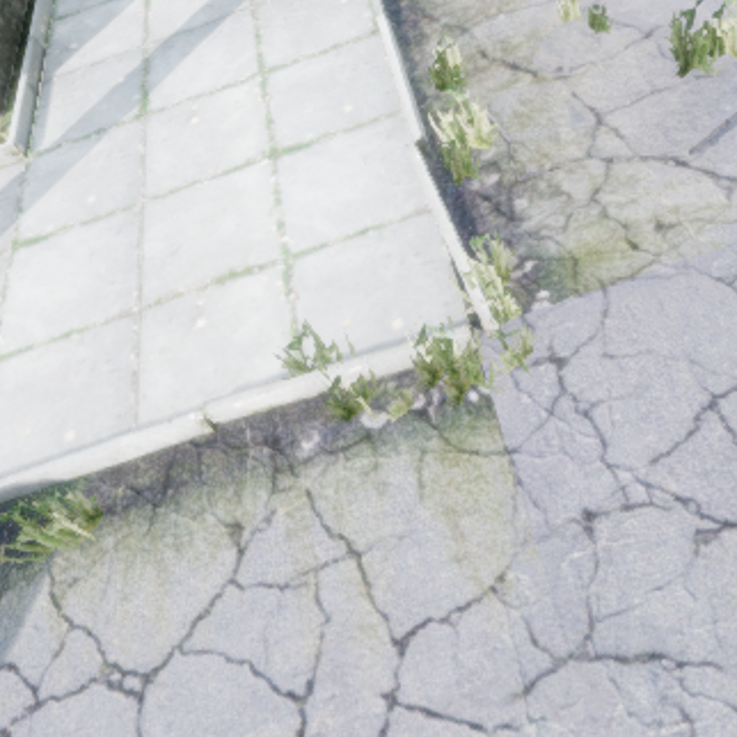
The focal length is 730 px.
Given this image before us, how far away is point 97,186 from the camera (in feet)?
18.9

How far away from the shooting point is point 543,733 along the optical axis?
9.55 feet

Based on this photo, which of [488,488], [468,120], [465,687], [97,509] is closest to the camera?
[465,687]

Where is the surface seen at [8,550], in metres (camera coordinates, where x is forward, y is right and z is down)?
(4.31, -1.86, 0.95)

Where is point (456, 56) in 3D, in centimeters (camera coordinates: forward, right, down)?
(499, 64, -220)

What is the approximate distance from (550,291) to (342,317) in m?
1.22

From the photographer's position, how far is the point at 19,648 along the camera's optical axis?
397 centimetres

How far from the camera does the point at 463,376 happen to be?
145 inches

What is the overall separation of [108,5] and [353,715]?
674 centimetres

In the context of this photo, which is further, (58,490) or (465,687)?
(58,490)

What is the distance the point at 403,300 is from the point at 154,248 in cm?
193

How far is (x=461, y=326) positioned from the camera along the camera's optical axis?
383 centimetres

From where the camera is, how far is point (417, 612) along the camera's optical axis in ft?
10.9

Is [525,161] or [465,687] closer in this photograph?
[465,687]

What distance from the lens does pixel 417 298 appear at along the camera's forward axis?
4.20 m

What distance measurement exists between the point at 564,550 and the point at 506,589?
30 centimetres

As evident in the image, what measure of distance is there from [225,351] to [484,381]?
5.36ft

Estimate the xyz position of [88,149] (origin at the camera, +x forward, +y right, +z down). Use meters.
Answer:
(6.05, -2.13, -1.73)

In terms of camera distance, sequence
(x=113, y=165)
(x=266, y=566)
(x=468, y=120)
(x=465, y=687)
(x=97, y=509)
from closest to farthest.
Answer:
(x=465, y=687) < (x=266, y=566) < (x=97, y=509) < (x=468, y=120) < (x=113, y=165)

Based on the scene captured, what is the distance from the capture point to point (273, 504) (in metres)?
3.87

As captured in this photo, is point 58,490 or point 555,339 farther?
point 58,490

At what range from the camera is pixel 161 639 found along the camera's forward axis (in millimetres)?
3721

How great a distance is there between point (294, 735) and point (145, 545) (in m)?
1.28
